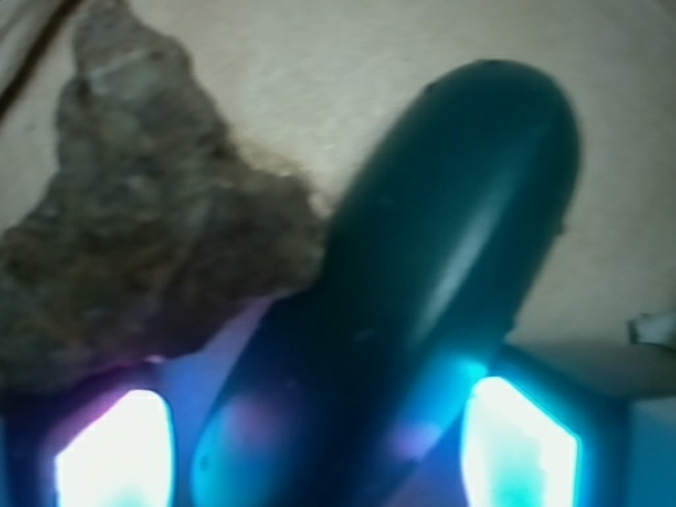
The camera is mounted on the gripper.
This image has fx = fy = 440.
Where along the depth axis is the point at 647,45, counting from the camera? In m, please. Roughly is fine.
0.07 m.
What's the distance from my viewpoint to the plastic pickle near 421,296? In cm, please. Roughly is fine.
5 cm.
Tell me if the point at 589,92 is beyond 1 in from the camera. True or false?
True.
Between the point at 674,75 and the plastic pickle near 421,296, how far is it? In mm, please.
60 mm.
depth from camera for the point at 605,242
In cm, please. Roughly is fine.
7 cm.
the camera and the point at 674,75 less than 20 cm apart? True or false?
True.
